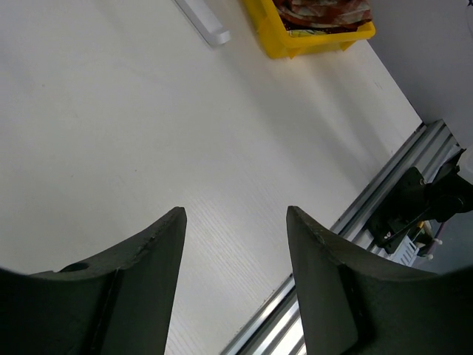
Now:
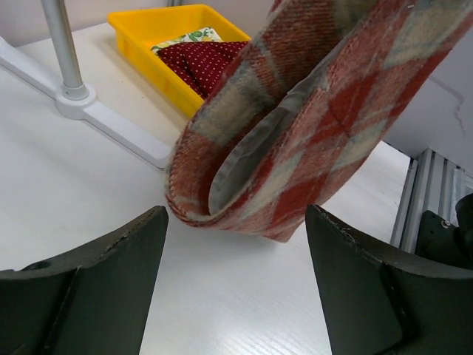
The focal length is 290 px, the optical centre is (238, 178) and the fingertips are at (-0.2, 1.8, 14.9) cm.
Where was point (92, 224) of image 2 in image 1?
[147, 71]
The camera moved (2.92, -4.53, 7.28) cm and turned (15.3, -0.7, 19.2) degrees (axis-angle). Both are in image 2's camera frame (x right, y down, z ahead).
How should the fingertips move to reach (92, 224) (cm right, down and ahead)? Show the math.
Match in image 1: (147, 71)
Lens distortion: small
With the camera's turn undone = (147, 71) rotated by (-15.3, 0.7, -19.2) degrees = (139, 185)
Parallax in x = 139 - 92 = 47 px
Pixels from centre = 139 - 238 = -99 px
Depth = (focal length * move right - pixels from centre * move ahead) / parallax = (290 * 2.92 - (-99) * 7.28) / 47 = (846.8 - (-720.72)) / 47 = 1567.52 / 47 = 33.4 cm
Right of the camera = (x - centre x) * depth / focal length = (92 - 238) * 33.4 / 290 = -16.8 cm
Down from the camera = (y - centre y) * depth / focal length = (224 - 178) * 33.4 / 290 = 5.3 cm
From the fingertips = (right, down, depth) - fingertips = (-16.8, 5.3, 33.4) - (-0.2, 1.8, 14.9) = (-16.6, 3.5, 18.5) cm
Is that point where the fingertips would close? no
